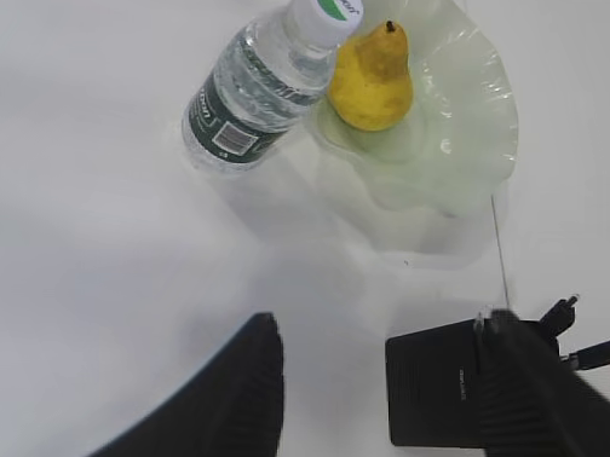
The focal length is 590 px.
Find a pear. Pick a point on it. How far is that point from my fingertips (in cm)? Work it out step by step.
Where the fingertips would meet: pixel (379, 328), depth: about 12.1 cm
Pear: pixel (370, 88), depth: about 45.0 cm
Forward = object depth - fingertip depth = 45.0 - 12.1 = 32.9 cm
Right of the fingertips: about -1.0 cm
Down from the fingertips: about -11.3 cm
Distance = sqrt(forward^2 + right^2 + down^2) = sqrt(32.9^2 + (-1.0)^2 + (-11.3)^2) = 34.8 cm
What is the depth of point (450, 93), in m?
0.56
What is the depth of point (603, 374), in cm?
56.7
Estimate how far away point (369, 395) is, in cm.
42.9
